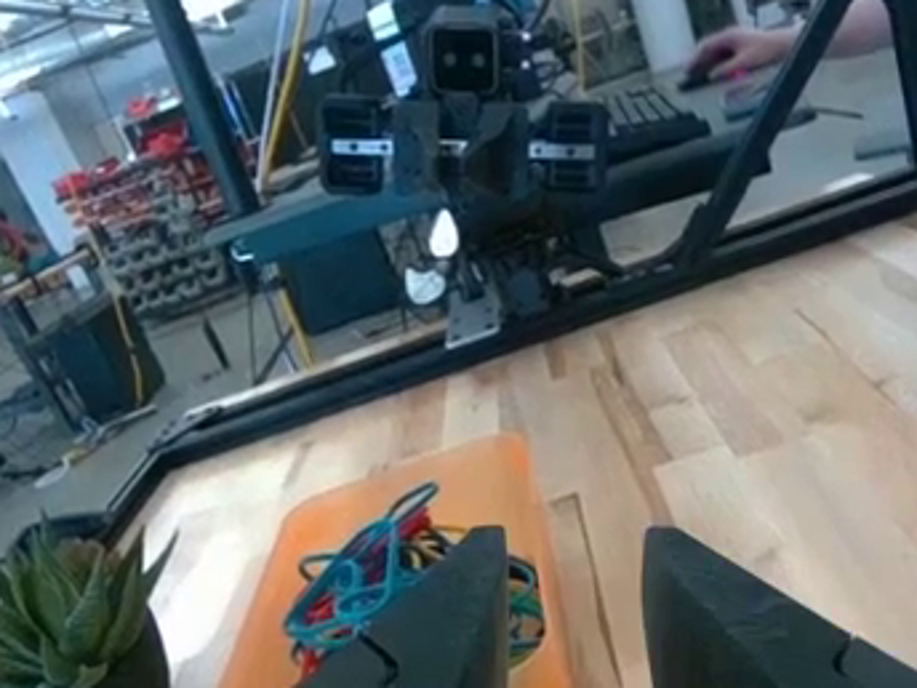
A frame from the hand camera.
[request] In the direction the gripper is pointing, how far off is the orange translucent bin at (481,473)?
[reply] 267 millimetres
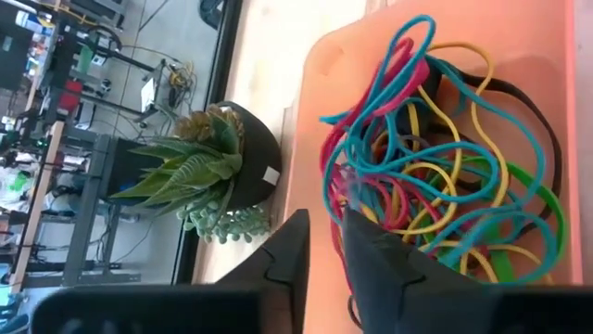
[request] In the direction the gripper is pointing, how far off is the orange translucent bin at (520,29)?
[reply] 87 millimetres
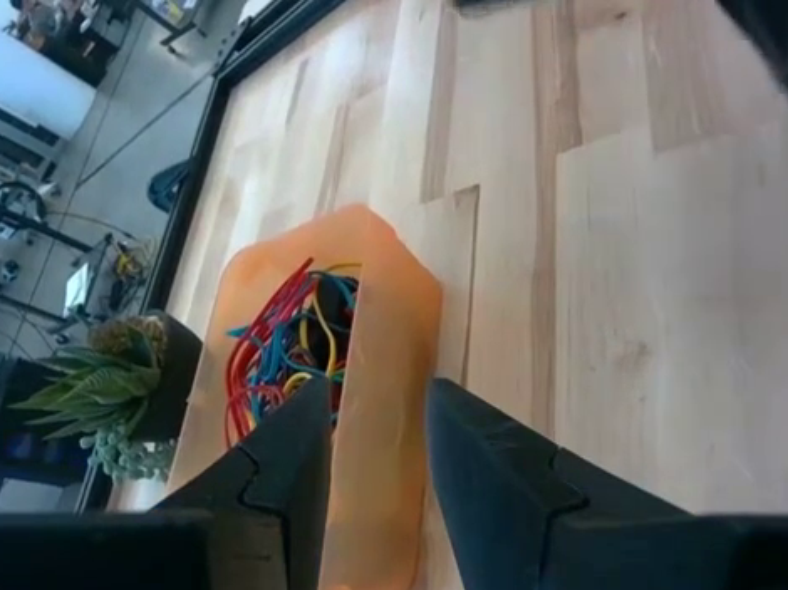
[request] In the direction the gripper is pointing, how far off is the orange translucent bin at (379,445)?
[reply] 105 millimetres
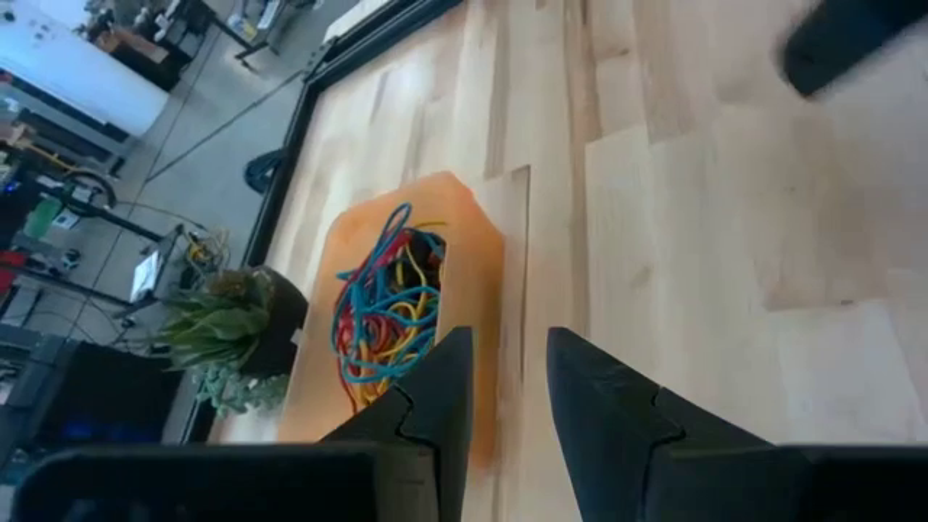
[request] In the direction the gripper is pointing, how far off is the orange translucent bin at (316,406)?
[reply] 167 millimetres
